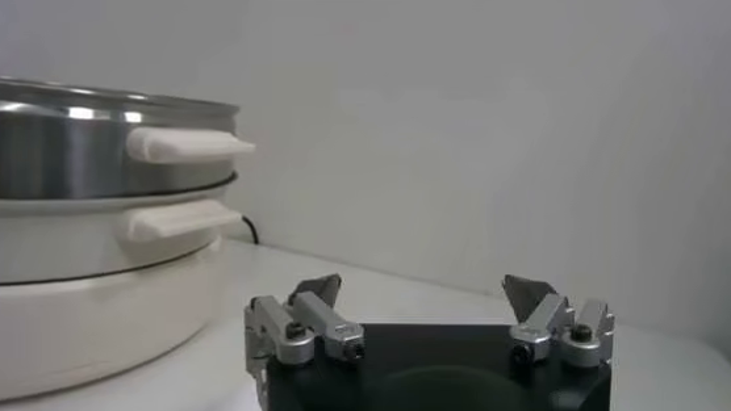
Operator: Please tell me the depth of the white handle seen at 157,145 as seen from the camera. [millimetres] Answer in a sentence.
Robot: From the lens, the white handle seen at 157,145 is about 296 millimetres away.
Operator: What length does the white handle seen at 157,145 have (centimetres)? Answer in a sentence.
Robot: Measured along its longest side, the white handle seen at 157,145 is about 9.9 centimetres.
